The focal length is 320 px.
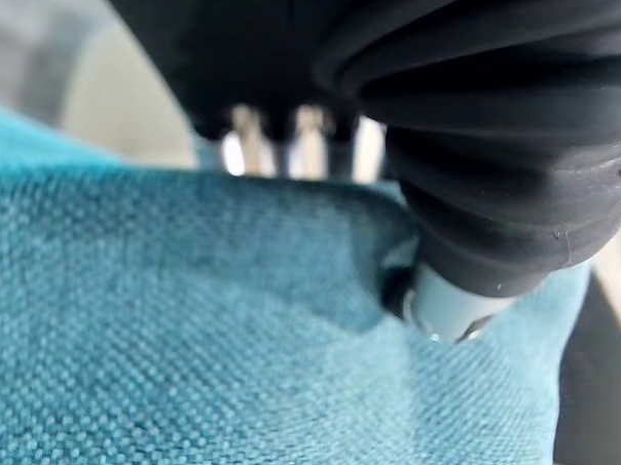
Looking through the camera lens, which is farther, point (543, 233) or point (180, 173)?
point (180, 173)

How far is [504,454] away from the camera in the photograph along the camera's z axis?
0.315 ft

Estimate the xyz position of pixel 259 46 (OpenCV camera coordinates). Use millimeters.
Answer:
(-12, -43, 79)

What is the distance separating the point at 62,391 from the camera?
0.069 metres

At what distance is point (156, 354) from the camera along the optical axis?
7.6 centimetres

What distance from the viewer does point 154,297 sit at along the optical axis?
80 mm

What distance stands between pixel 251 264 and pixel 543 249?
2.65 inches

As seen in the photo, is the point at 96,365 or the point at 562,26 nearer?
the point at 562,26

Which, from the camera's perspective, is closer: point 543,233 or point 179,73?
point 543,233

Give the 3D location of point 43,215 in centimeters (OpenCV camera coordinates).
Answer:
(-6.2, -0.4, 7.7)

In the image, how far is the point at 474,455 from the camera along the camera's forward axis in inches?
3.68

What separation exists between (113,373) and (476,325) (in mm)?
92

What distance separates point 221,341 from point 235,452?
0.085 feet

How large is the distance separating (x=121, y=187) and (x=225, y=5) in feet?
0.154

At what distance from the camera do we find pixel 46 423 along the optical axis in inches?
2.60

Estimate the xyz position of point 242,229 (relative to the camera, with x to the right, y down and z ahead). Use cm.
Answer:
(-1.8, -0.1, 8.7)

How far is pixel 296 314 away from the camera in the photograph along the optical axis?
88 millimetres

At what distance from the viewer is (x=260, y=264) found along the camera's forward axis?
0.088m

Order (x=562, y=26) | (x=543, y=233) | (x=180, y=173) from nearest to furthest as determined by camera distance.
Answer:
(x=562, y=26) → (x=543, y=233) → (x=180, y=173)

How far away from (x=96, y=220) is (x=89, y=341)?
0.094ft

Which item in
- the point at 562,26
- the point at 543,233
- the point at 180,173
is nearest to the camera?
the point at 562,26

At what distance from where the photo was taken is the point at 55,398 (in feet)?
0.224

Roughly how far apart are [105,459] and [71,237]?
1.98 inches
